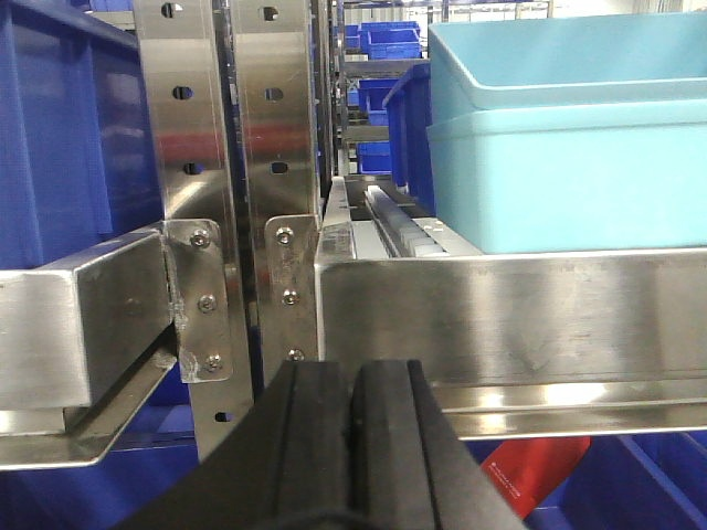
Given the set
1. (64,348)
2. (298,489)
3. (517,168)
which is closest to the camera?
(298,489)

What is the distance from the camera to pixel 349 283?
269 millimetres

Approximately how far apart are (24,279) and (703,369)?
33.6 cm

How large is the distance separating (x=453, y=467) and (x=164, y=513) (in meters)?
0.039

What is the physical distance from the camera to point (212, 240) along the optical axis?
0.356 m

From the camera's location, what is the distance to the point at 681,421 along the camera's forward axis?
0.285m

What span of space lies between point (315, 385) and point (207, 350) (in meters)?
0.337

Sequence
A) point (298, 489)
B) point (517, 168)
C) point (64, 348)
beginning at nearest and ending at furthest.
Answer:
1. point (298, 489)
2. point (64, 348)
3. point (517, 168)

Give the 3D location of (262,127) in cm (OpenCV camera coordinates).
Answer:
(-5.1, -7.3, 35.3)

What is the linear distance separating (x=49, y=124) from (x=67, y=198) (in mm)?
52

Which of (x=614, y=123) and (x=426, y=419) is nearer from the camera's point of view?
(x=426, y=419)

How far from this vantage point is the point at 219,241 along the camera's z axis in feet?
1.179

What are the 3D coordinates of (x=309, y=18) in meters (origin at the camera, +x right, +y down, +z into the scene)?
(-0.020, -0.145, 0.357)

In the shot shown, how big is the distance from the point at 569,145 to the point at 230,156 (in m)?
0.221

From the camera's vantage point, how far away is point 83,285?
0.271m

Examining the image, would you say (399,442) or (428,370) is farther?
(428,370)

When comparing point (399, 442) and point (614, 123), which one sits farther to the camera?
point (614, 123)

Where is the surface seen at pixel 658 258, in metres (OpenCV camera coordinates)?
(0.155, 0.009, 0.267)

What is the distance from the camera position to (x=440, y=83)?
47.7 cm

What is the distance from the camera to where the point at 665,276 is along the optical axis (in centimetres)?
27.2

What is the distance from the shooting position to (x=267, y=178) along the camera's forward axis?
37.9 cm

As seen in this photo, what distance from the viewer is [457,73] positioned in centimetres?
40.6

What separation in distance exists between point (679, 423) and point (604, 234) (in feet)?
0.441
